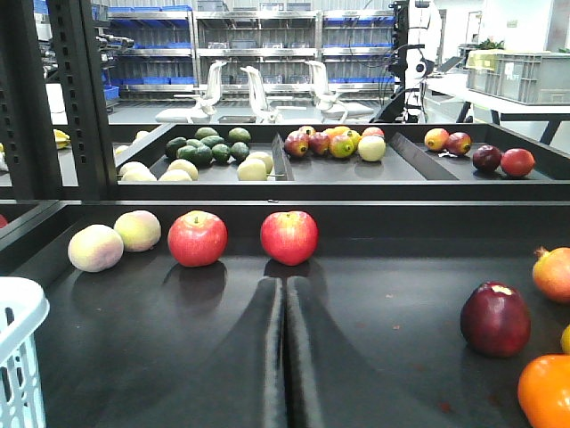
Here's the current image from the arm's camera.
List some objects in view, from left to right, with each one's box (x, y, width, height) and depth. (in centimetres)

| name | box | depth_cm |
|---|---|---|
| peach | [68, 224, 56, 49] | 70.2 |
| peach | [113, 210, 48, 42] | 77.9 |
| red apple | [167, 210, 61, 57] | 71.1 |
| red apple | [260, 210, 59, 56] | 71.9 |
| dark red apple | [284, 130, 25, 28] | 138.9 |
| dark red apple | [309, 132, 21, 23] | 141.5 |
| red apple | [361, 127, 23, 10] | 151.4 |
| red apple | [424, 128, 25, 24] | 144.6 |
| red apple | [444, 132, 28, 24] | 140.0 |
| dark red apple | [460, 281, 71, 77] | 50.2 |
| gray plastic crate | [468, 53, 102, 52] | 205.0 |
| dark red apple | [472, 144, 30, 29] | 121.9 |
| red apple | [501, 148, 34, 29] | 116.0 |

